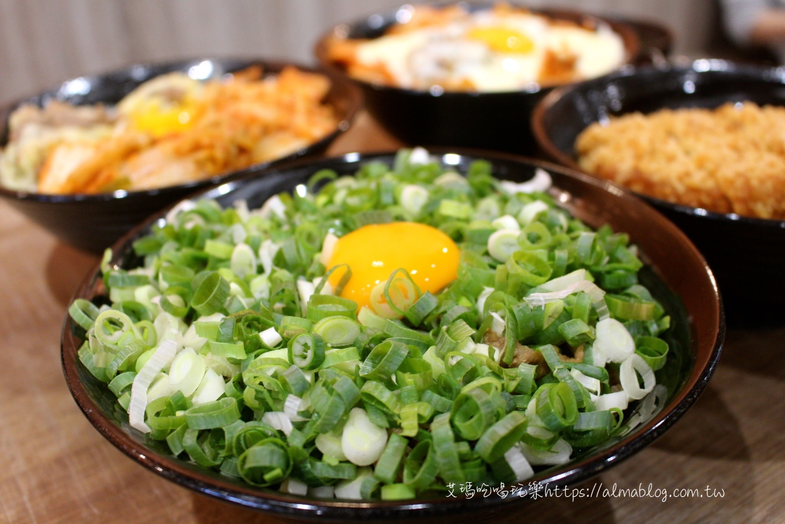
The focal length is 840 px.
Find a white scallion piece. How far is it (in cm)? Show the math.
Location: (146, 381)
Endpoints: (131, 426), (167, 339)
Size in pixels = sqrt((167 - 131)**2 + (426 - 339)**2) = 94 px
True size ~ 2.4 cm
Distance from the camera = focal length * true size / size in pixels = 840 * 2.4 / 94 = 21.4 cm
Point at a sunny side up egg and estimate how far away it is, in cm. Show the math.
Location: (393, 255)
Endpoints: (327, 265), (459, 252)
Size in pixels = sqrt((459 - 327)**2 + (265 - 252)**2) = 133 px
True size ~ 3.9 cm
Distance from the camera = focal length * true size / size in pixels = 840 * 3.9 / 133 = 24.6 cm
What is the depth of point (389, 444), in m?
0.195
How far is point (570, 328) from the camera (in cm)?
21.8
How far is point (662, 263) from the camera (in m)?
0.242
